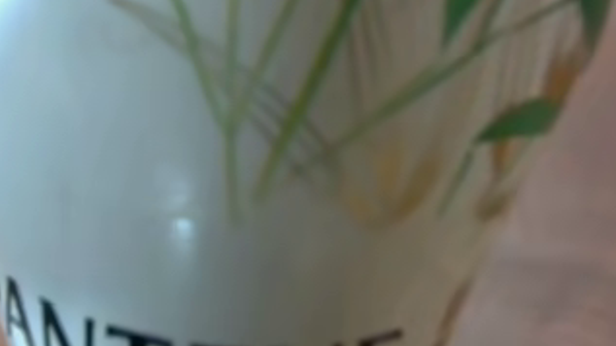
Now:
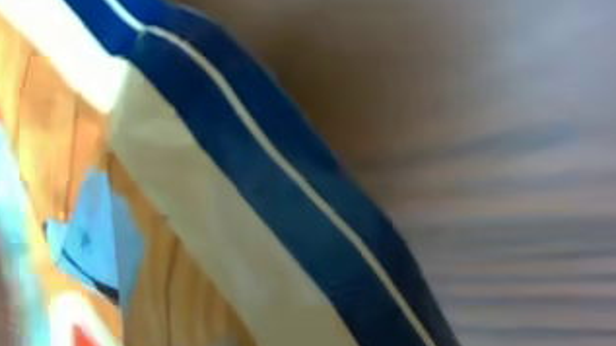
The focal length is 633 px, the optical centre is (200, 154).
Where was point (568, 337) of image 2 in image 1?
out of view
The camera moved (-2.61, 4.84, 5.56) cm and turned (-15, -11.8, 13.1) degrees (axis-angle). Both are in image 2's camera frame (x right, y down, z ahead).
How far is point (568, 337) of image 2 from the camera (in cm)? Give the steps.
In image 1: out of view, so can't triangulate
Depth by eye ≈ 18.0 cm
